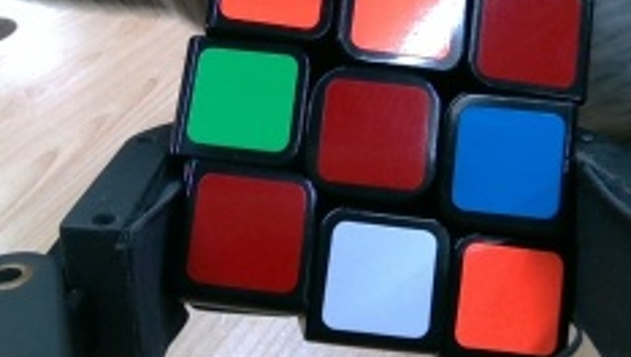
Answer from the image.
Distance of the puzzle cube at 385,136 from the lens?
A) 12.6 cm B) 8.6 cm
B
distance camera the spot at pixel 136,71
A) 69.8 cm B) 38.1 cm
B
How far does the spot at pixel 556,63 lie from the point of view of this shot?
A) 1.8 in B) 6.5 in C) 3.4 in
C
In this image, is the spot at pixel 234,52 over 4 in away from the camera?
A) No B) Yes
A
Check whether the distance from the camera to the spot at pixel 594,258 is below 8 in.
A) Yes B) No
A
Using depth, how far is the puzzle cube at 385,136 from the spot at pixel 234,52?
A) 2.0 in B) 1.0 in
B
